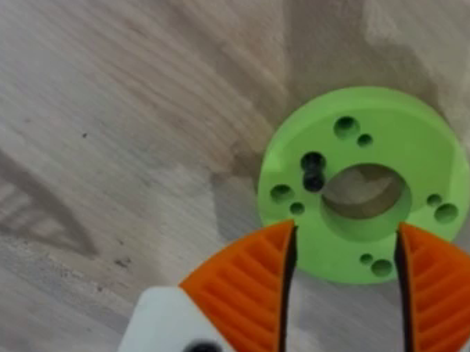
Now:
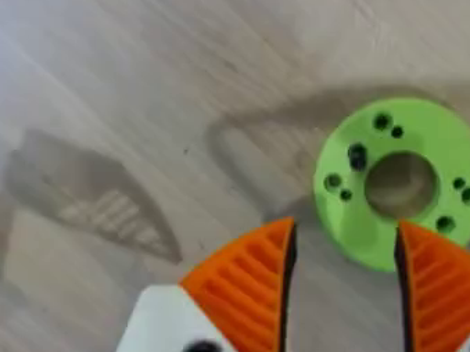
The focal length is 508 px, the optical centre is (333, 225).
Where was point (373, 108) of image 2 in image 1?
[336, 110]
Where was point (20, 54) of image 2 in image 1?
out of view
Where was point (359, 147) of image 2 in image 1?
[316, 155]
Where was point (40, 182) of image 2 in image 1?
out of view
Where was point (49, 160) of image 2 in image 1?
out of view
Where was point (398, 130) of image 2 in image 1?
[366, 138]
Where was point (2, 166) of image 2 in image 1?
out of view
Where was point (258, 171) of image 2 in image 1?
[184, 162]
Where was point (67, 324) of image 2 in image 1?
out of view
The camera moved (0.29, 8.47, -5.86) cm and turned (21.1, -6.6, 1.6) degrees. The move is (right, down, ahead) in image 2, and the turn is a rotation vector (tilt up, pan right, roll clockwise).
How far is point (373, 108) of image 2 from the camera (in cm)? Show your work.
Same point in image 1: (336, 110)
Lens distortion: small
Corrected for the turn = (336, 110) rotated by (-21.1, 6.6, -1.6) degrees = (394, 299)
Shift in y = 299 − 108 = 191 px
Pixels from centre = 299 − 225 = 74 px
Depth = (focal length × move down − pixels from centre × move ahead) ÷ shift = (508 × 8.47 − 74 × (-5.86)) ÷ 191 = (4302.76 − (-433.64)) ÷ 191 = 4736.4 ÷ 191 = 24.8 cm
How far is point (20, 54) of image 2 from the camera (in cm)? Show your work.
Same point in image 1: out of view, so can't triangulate
Depth ≈ 26.8 cm
